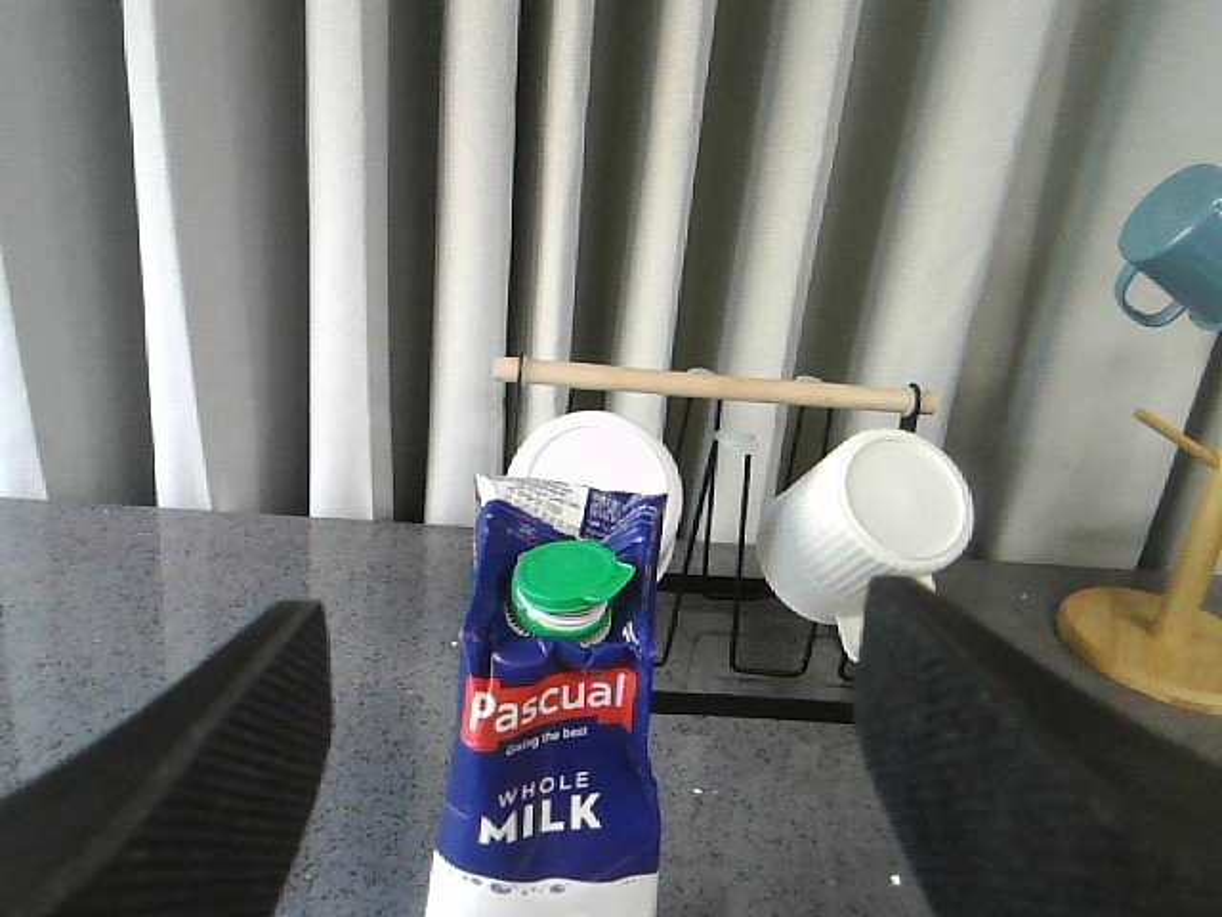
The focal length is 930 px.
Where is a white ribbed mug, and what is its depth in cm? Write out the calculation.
Pixel: (881, 507)
Edges: (763, 574), (958, 468)
Size in pixels = sqrt((958 - 763)**2 + (574 - 468)**2) = 222 px
Actual size ~ 11.8 cm
Depth = focal length * actual size / size in pixels = 930 * 11.8 / 222 = 49.4 cm
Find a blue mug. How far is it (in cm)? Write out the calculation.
Pixel: (1173, 230)
Edges: (1168, 178), (1168, 321)
Size in pixels = 321 - 178 = 143 px
Actual size ~ 8.3 cm
Depth = focal length * actual size / size in pixels = 930 * 8.3 / 143 = 54.0 cm
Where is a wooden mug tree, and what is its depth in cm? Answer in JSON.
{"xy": [1152, 640], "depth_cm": 61.7}
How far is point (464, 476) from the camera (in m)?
0.679
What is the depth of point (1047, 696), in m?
0.082
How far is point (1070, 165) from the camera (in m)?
0.655
